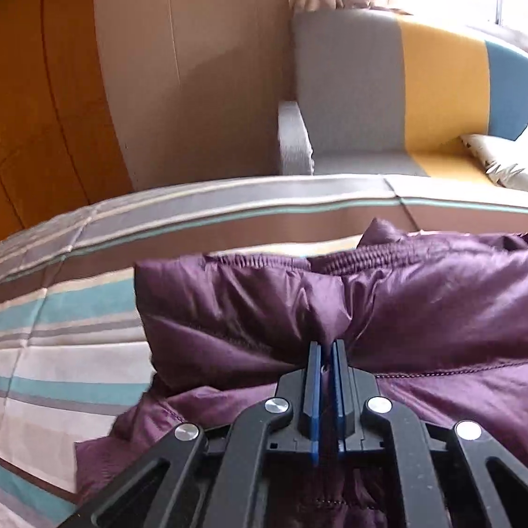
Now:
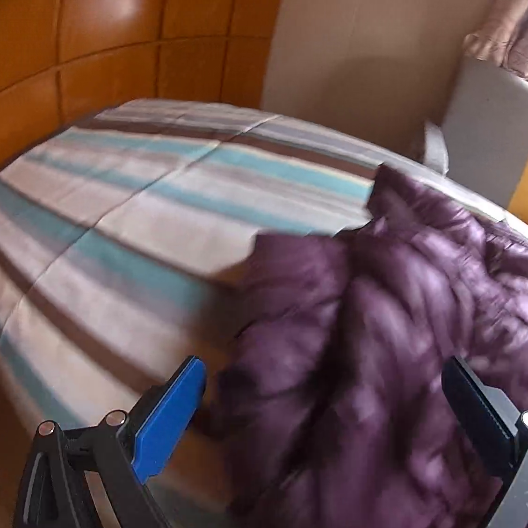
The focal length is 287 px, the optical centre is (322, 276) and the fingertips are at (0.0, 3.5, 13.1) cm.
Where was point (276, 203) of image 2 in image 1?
[98, 360]
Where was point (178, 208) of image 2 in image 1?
[33, 411]
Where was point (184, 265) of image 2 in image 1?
[58, 481]
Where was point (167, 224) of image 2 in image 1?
[34, 433]
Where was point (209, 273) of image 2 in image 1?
[72, 489]
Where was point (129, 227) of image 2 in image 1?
[14, 448]
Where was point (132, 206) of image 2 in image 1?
[8, 420]
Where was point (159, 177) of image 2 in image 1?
[13, 371]
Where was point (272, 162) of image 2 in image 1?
[89, 292]
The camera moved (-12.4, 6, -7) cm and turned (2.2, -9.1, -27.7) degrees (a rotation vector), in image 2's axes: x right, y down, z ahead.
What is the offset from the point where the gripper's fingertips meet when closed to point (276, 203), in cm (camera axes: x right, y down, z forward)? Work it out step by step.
Same point in image 1: (98, 360)
Lens distortion: too large to triangulate
Depth by eye ≈ 26.6 cm
Right of the camera ≈ -4.4 cm
Down from the camera ≈ -7.0 cm
Offset = (right, down, depth) − fingertips = (-4.4, -7.0, 26.6) − (0.0, 3.5, 13.1) = (-4.4, -10.5, 13.5) cm
Would the fingertips close on that exact spot? no
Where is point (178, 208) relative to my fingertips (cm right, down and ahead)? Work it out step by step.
Same point in image 1: (33, 411)
Lens distortion: too large to triangulate
Depth by eye ≈ 23.5 cm
Right of the camera ≈ -13.3 cm
Down from the camera ≈ -6.2 cm
Offset = (right, down, depth) − fingertips = (-13.3, -6.2, 23.5) − (0.0, 3.5, 13.1) = (-13.3, -9.7, 10.4) cm
Would the fingertips close on that exact spot? no
